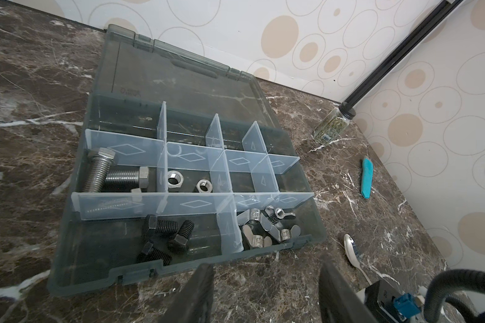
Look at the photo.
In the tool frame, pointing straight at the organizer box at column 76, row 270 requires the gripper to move down.
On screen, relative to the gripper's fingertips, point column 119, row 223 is higher.
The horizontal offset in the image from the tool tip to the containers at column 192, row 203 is 0.081 m to the left.
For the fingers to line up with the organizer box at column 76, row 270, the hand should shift 0.170 m to the left.
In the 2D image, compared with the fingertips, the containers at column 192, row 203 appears higher.
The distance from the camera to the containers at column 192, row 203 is 0.240 m.
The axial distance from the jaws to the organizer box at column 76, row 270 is 0.066 m.
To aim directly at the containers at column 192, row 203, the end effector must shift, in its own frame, down.
